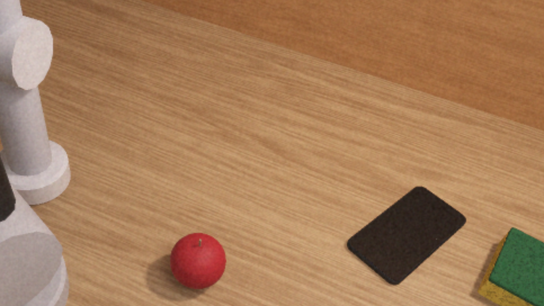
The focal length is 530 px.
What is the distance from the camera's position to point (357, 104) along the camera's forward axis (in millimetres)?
854

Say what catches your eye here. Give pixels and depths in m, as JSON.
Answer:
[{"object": "sponge", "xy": [522, 275], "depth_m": 0.621}, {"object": "phone", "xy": [406, 234], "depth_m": 0.668}]

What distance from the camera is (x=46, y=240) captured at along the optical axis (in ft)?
1.435

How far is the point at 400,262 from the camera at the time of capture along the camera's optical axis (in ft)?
2.085

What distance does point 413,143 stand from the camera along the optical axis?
31.78 inches

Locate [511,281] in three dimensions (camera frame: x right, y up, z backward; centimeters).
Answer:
(26.1, -14.3, -61.2)

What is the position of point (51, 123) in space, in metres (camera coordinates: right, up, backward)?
(-0.308, 0.043, -0.716)

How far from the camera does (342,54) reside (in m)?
0.909

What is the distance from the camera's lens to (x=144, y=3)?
0.971 metres

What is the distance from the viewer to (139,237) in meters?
0.605

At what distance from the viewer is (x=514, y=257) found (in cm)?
63.8
